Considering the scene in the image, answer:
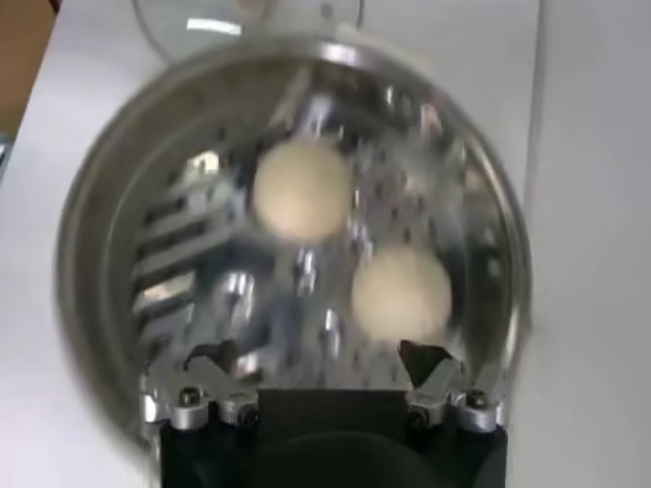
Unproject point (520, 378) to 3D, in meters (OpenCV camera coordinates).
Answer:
(0.220, 0.153, 0.506)

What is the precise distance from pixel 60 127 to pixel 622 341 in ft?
2.25

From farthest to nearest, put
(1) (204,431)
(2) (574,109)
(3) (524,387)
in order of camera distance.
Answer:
(2) (574,109) > (3) (524,387) > (1) (204,431)

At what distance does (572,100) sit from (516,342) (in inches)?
17.15

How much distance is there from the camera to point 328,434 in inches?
5.58

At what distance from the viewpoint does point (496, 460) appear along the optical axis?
0.14 metres

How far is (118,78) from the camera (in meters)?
0.49

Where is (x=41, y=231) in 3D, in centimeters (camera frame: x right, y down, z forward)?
(-29.9, -1.3, 43.9)

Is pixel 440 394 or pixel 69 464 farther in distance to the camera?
pixel 69 464

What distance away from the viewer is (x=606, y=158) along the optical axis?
23.18 inches

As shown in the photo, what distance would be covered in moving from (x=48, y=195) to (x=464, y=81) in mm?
531

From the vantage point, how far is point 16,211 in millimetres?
436

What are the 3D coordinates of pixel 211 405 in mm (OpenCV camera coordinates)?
(-40, 57, 150)

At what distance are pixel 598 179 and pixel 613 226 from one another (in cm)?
6.2

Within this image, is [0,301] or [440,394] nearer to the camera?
[440,394]

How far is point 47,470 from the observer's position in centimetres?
39.9

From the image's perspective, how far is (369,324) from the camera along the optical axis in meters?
0.33

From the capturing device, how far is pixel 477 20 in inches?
24.44

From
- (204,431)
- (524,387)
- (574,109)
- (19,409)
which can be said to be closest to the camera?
(204,431)

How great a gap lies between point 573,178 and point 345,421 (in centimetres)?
54.0

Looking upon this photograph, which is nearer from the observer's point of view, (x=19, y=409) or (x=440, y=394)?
(x=440, y=394)

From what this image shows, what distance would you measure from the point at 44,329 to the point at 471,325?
405mm

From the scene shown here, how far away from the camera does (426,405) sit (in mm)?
155
